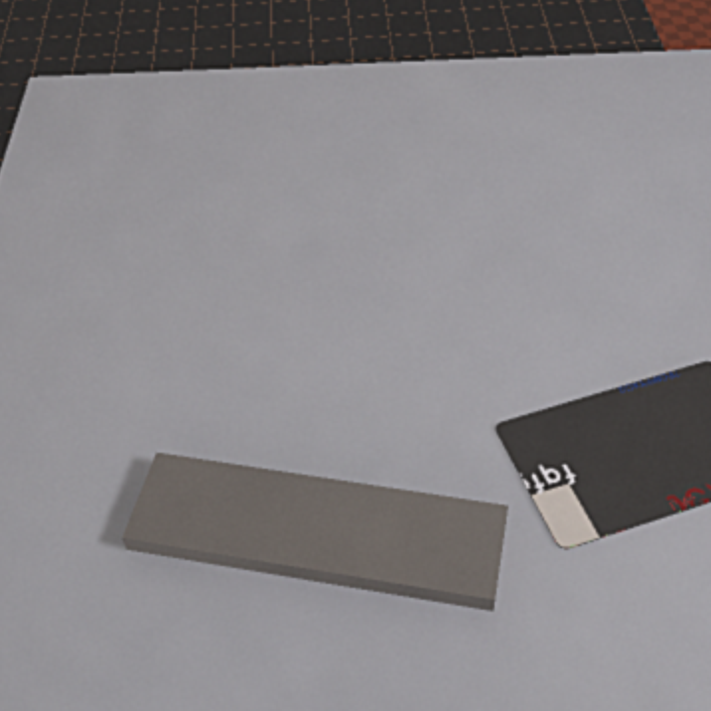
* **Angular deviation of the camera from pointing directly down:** 42 deg
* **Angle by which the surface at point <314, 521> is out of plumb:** 90 deg
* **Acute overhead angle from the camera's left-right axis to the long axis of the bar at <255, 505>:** 12 deg
